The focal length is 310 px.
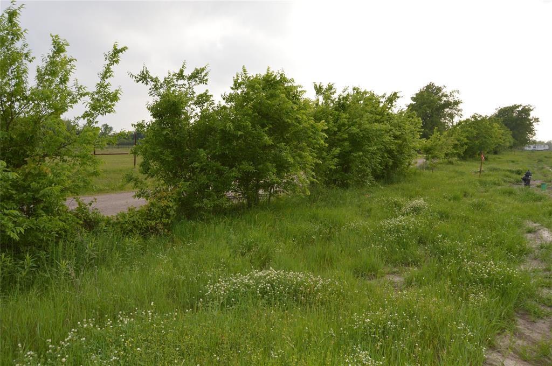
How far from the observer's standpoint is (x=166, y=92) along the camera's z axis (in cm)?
708

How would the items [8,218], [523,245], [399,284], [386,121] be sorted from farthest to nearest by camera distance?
[386,121], [523,245], [399,284], [8,218]

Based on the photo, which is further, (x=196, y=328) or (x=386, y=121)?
(x=386, y=121)

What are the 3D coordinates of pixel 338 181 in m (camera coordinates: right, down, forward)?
(2.65, -0.06, 13.02)

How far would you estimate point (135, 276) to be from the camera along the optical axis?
414 centimetres

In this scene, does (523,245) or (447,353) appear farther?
(523,245)

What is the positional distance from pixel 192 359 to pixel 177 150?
18.4 feet

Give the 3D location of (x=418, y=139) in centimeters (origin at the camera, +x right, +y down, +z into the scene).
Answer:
(854, -263, 1828)

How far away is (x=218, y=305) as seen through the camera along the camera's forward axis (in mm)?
3602

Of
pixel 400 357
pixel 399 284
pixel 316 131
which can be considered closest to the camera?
pixel 400 357

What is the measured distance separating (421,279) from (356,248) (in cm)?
143

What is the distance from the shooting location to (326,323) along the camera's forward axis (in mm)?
3324

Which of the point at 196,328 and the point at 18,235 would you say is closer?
the point at 196,328

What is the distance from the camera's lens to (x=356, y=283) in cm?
435

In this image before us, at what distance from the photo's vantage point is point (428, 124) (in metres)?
48.5

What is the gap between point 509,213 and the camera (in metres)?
8.49

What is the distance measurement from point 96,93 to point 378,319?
558 cm

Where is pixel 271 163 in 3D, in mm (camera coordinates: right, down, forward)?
(-107, -520, 8070)

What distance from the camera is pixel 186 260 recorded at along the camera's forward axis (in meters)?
4.82

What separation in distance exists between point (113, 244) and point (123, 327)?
105 inches

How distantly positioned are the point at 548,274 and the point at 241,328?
520cm

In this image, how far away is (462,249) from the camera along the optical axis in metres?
5.57

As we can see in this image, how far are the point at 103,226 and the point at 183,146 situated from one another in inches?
106
